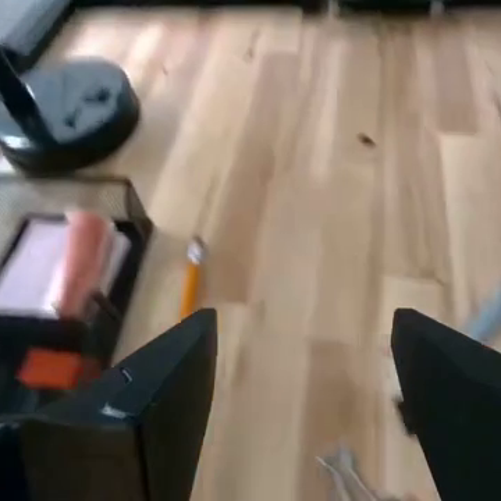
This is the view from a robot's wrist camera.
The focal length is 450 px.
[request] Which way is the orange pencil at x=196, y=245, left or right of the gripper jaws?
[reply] left
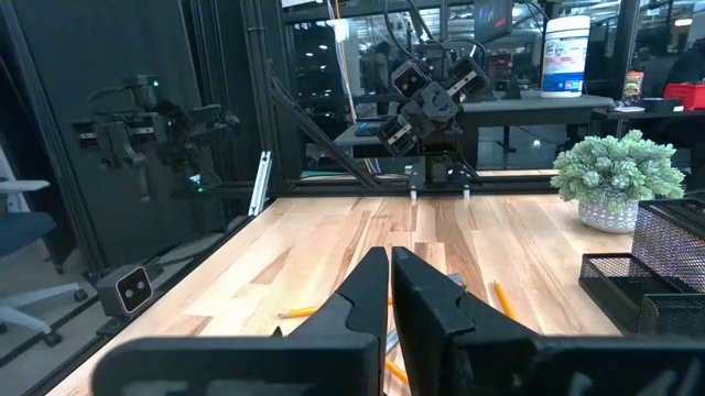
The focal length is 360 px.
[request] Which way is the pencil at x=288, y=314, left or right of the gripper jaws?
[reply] left
